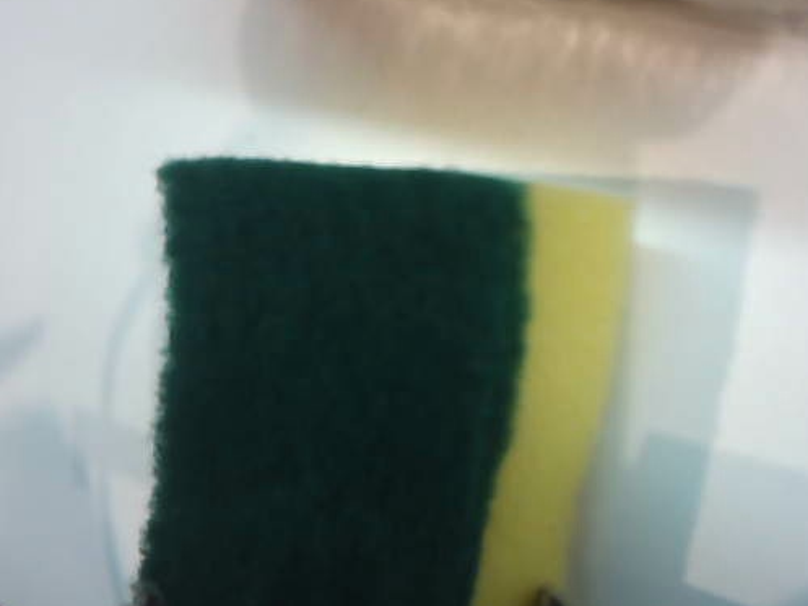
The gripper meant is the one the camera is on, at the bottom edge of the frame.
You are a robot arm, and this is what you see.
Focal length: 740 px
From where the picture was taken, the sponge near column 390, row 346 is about 10 cm away.
